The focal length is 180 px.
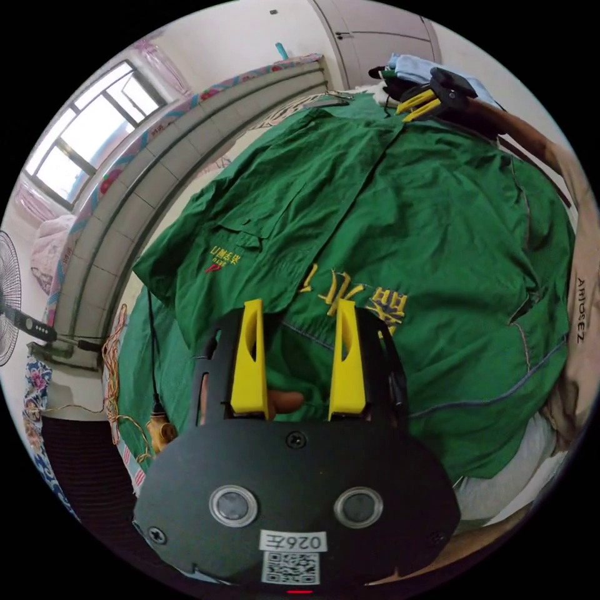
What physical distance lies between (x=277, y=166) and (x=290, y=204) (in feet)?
0.51

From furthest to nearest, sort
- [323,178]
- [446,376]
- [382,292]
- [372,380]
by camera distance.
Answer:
[323,178] → [382,292] → [446,376] → [372,380]

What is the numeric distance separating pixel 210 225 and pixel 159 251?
0.12 m

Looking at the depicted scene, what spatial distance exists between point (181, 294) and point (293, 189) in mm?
293

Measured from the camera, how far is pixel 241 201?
0.33 m

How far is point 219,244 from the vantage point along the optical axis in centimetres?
29.8

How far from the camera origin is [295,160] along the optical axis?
13.02 inches

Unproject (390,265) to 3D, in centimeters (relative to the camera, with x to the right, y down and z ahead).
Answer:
(11.7, -5.4, 21.5)

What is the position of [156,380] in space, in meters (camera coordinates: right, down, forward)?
(-0.333, 0.171, 0.294)

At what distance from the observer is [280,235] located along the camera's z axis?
268mm

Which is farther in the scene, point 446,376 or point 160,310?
point 160,310

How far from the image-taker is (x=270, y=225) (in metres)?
0.28

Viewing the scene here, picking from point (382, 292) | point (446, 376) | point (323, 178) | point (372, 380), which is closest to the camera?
point (372, 380)

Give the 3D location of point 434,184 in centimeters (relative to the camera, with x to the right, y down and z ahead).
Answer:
(25.2, -23.3, 23.1)

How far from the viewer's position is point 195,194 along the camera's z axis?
36.8cm

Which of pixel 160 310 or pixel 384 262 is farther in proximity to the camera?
pixel 160 310

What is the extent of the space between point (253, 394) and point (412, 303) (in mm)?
202

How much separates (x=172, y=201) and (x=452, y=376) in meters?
1.42

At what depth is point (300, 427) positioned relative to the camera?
1.94 inches

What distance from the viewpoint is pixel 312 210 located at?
0.27 m

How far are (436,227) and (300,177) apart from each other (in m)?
0.28

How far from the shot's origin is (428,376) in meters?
0.15
